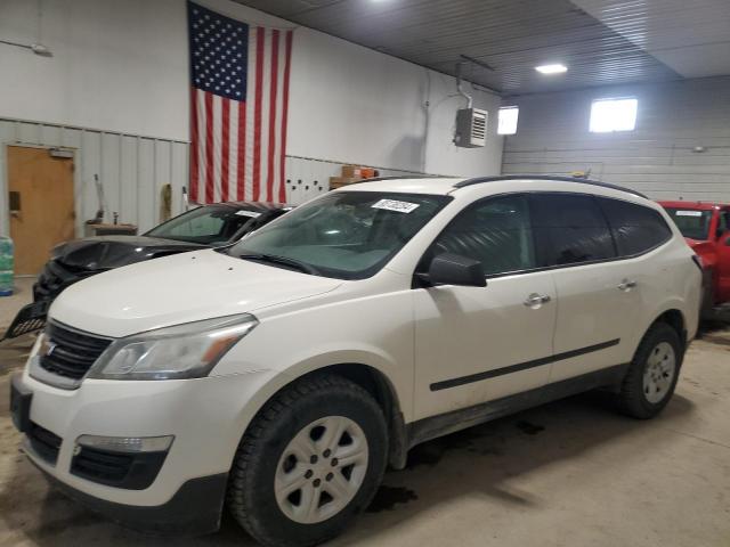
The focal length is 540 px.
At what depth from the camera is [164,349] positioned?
1.89 m

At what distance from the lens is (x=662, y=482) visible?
2.91 meters

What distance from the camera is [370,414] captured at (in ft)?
7.34

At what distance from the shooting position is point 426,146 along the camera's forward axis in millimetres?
13719

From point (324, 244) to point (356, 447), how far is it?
1058 mm

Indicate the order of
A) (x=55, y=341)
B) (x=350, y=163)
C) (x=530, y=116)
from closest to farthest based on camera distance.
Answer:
(x=55, y=341)
(x=350, y=163)
(x=530, y=116)

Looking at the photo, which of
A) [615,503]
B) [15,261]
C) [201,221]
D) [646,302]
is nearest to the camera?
[615,503]

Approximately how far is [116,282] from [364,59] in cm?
1070

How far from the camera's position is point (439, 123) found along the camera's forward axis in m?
13.9

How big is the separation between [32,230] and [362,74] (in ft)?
23.9

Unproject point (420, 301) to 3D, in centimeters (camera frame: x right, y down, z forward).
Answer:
(24, 12, 240)

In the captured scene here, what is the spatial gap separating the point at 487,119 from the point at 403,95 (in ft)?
9.98

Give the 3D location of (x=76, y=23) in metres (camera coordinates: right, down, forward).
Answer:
(-4.22, -3.67, 7.95)

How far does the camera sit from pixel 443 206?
268 centimetres

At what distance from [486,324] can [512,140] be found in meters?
14.8

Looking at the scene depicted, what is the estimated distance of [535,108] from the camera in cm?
1565

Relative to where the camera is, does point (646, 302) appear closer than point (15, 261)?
Yes

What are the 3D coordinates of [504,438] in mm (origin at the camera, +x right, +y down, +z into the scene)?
(868, 1024, 3373)

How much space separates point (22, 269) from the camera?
8062 millimetres

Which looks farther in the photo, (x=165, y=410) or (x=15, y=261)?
(x=15, y=261)

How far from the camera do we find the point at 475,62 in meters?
12.8

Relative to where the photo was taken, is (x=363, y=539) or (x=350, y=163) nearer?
(x=363, y=539)

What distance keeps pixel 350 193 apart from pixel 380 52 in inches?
397
